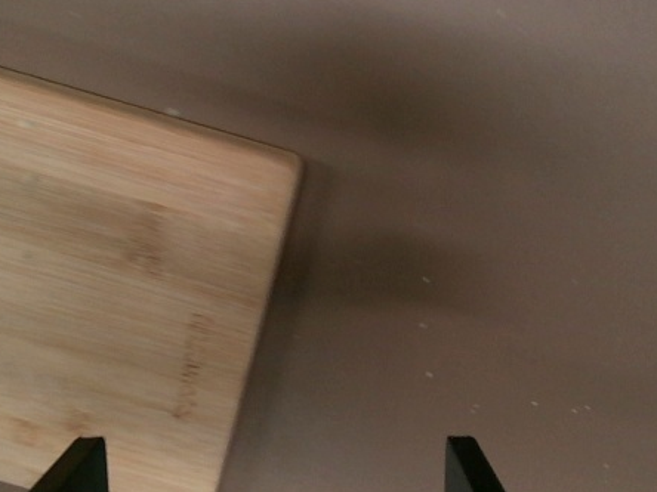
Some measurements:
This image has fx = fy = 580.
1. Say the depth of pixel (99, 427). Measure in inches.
12.0 in.
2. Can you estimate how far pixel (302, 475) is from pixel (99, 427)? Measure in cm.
11.4 cm
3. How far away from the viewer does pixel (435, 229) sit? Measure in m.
The depth is 0.256 m.
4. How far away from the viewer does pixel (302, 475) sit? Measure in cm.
Its depth is about 32.6 cm.
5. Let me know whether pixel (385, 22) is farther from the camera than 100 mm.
yes
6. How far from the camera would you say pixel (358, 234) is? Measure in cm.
Somewhere near 26.0 cm.
